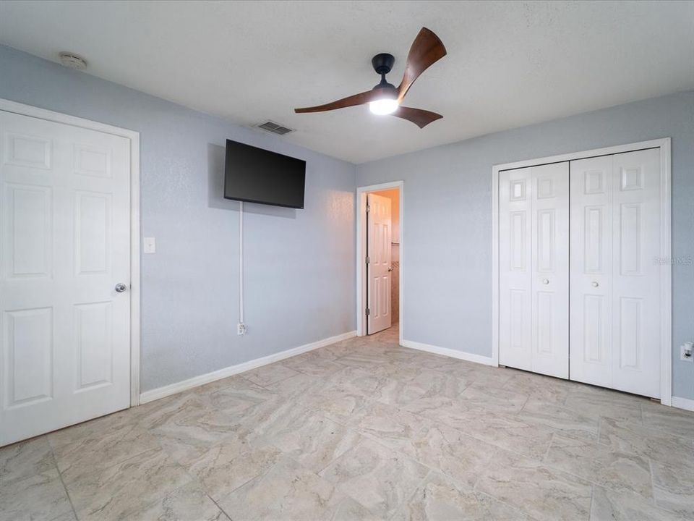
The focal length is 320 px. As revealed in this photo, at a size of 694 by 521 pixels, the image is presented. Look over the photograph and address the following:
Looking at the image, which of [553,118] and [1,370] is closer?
[1,370]

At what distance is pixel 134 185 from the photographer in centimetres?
246

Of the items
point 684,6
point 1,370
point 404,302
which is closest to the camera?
point 684,6

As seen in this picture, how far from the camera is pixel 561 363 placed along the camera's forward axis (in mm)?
3029

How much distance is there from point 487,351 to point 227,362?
2.72 m

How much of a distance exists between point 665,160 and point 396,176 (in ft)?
8.18

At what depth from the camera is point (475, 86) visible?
2.39 m

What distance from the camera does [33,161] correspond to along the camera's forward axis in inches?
80.5

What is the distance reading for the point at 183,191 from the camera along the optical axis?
2.77 metres

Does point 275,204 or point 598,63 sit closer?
point 598,63

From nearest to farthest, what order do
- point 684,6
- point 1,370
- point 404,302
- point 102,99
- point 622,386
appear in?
point 684,6 → point 1,370 → point 102,99 → point 622,386 → point 404,302

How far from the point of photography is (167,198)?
8.73ft

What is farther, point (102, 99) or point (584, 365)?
point (584, 365)

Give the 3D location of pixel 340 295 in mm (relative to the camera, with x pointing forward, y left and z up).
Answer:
(4336, 84, -480)

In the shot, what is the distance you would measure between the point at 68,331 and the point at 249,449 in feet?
4.94

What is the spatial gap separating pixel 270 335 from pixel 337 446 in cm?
171

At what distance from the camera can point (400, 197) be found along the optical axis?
4113 millimetres

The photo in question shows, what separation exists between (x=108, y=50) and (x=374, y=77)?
5.61 feet

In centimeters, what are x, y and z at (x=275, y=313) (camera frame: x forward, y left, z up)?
(352, 80, -59)

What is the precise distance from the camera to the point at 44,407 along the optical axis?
210 cm

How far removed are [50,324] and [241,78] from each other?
2.15 meters

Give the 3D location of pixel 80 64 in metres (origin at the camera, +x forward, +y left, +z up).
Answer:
(2.10, 1.77, 1.30)

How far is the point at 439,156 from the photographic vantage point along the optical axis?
3.75 meters
